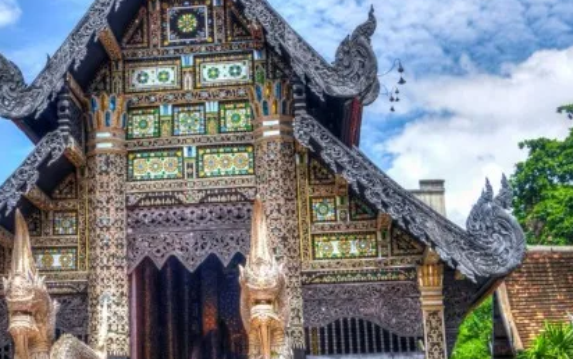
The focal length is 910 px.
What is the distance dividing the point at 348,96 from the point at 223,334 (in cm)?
518

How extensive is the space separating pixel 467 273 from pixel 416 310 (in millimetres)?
1127

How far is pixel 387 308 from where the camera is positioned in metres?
10.8

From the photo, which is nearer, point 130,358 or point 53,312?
point 53,312

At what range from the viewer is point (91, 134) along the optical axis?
11.5 m

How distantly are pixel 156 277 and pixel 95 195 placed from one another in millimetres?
2803

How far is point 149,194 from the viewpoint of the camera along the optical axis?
11189 mm

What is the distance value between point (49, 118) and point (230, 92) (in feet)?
7.65

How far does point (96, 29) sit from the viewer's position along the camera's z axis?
10.7 m

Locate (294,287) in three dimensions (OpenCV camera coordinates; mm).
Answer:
(87, 1285, 10810)

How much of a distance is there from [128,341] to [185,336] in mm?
3223

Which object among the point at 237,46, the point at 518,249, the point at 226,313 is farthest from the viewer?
the point at 226,313

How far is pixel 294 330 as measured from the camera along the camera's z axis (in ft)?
35.0

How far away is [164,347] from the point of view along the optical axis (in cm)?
1365

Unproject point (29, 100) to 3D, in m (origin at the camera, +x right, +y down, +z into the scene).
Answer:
(-2.98, -0.91, 10.48)

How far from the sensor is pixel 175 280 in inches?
549

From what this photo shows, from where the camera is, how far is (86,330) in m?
10.8

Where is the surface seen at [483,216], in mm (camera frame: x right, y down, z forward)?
(2122, 416, 10139)

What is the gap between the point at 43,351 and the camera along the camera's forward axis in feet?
26.0

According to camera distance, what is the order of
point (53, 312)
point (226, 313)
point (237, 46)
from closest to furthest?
point (53, 312)
point (237, 46)
point (226, 313)

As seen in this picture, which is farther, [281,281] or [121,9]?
[121,9]

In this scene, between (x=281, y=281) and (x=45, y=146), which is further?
(x=45, y=146)

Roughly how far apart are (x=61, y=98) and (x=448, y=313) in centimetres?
529
